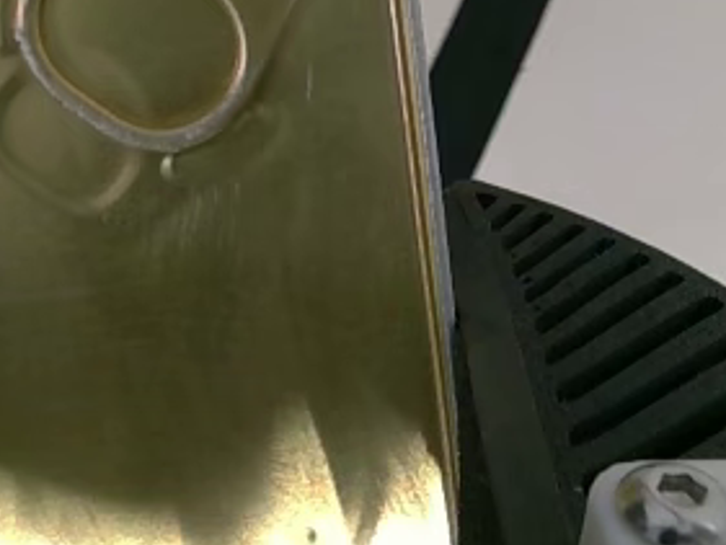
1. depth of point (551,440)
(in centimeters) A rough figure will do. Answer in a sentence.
In this image, the depth of point (551,440) is roughly 8 centimeters.
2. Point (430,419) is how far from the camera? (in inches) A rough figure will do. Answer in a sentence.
Seen from the camera, point (430,419) lies at a depth of 4 inches.
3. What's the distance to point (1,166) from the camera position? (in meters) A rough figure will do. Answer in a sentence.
Seen from the camera, point (1,166) lies at a depth of 0.09 meters.
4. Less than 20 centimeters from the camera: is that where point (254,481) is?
Yes.
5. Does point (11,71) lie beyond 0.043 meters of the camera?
Yes.
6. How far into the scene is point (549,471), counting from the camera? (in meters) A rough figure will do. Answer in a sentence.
In this image, the depth of point (549,471) is roughly 0.08 meters.
